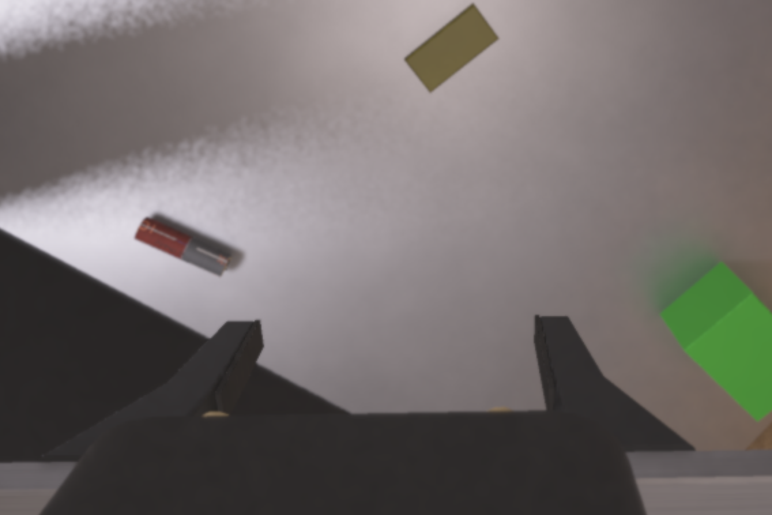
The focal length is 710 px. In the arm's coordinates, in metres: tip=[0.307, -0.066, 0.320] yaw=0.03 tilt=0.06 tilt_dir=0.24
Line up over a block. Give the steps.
Block: pixel (451, 48)
Where the gripper would land: (411, 90)
Offset right in the image ≈ 0.022 m
Offset up in the image ≈ 0.023 m
Image right, in the arm's axes = (cos(yaw), sin(yaw)) = (cos(0.03), sin(0.03)) = (1.000, 0.030)
Image up, in the arm's axes = (-sin(yaw), cos(yaw)) = (-0.030, 1.000)
Move = offset right × image right + offset up × image up = 0.022 × (1.000, 0.030) + 0.023 × (-0.030, 1.000) = (0.021, 0.024) m
New position = tip + move = (0.307, -0.066) + (0.021, 0.024) = (0.328, -0.042) m
Length of the move = √(0.021² + 0.024²) = 0.032 m
Lined up already (within 0.02 m)? 0.032 ≥ 0.02, so no
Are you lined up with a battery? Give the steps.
Battery: pixel (183, 247)
Where the gripper would land: (411, 90)
Offset right in the image ≈ -0.128 m
Offset up in the image ≈ -0.079 m
Image right, in the arm's axes = (cos(yaw), sin(yaw)) = (cos(0.03), sin(0.03)) = (1.000, 0.030)
Image up, in the arm's axes = (-sin(yaw), cos(yaw)) = (-0.030, 1.000)
Move = offset right × image right + offset up × image up = -0.128 × (1.000, 0.030) + (-0.079) × (-0.030, 1.000) = (-0.126, -0.083) m
New position = tip + move = (0.307, -0.066) + (-0.126, -0.083) = (0.181, -0.149) m
Length of the move = √((-0.126)² + (-0.083)²) = 0.151 m
Lined up (within 0.02 m)? 0.151 ≥ 0.02, so no
